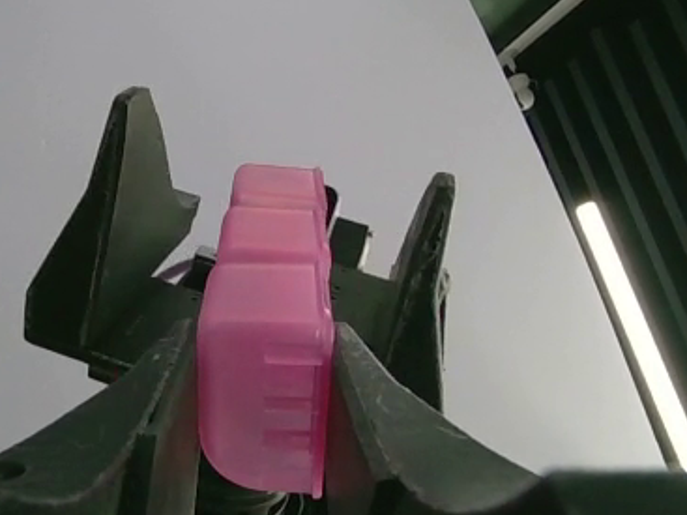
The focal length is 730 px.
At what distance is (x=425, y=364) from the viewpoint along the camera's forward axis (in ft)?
0.668

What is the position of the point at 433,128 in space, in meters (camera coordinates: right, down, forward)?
(0.116, -0.170, 0.972)

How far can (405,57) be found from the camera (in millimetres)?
981

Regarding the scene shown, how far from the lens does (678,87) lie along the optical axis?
298.7 cm

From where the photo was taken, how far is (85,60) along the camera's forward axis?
2.817 ft

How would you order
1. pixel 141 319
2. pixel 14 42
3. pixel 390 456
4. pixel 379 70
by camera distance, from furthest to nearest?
1. pixel 379 70
2. pixel 14 42
3. pixel 141 319
4. pixel 390 456

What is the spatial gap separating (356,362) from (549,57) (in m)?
3.569

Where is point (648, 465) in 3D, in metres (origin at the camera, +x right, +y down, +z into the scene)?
(0.383, 0.263, 0.969)

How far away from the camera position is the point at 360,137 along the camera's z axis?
941mm

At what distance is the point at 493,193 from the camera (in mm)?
978

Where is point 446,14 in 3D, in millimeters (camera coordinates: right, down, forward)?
(140, -335, 1012)

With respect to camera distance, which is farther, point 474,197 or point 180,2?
point 474,197

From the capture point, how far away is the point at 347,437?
0.285 feet

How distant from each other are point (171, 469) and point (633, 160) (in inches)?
132.80

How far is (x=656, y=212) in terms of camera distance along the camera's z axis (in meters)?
3.167

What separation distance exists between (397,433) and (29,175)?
2.710 ft

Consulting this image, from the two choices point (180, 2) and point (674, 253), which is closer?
point (180, 2)

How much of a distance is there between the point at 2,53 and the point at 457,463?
0.903 m

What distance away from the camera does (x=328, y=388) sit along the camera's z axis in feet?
0.393

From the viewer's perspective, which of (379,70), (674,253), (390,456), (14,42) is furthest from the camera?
(674,253)

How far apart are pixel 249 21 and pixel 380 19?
0.179 metres

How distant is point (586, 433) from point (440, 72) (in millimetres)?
502

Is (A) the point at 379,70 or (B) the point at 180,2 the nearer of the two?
(B) the point at 180,2
